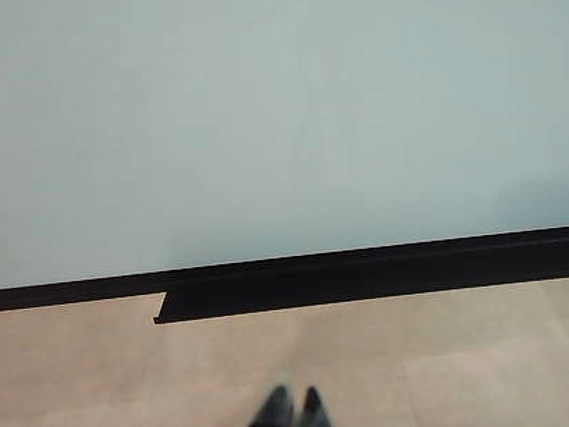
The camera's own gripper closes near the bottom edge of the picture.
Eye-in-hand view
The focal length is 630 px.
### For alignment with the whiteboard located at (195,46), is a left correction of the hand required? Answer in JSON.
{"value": true}

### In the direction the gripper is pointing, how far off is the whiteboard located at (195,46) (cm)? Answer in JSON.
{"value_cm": 21.5}

